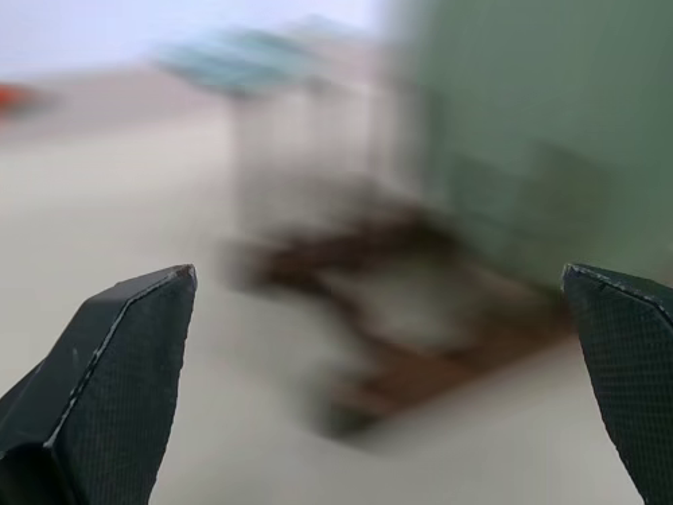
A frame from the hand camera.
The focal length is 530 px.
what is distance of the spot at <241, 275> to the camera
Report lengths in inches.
10.6

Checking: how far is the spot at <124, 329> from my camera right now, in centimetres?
7.1

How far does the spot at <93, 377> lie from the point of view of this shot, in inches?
2.5

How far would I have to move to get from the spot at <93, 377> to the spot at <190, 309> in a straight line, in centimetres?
3.7

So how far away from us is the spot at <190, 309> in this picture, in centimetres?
10.0

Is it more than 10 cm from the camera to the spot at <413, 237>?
Yes

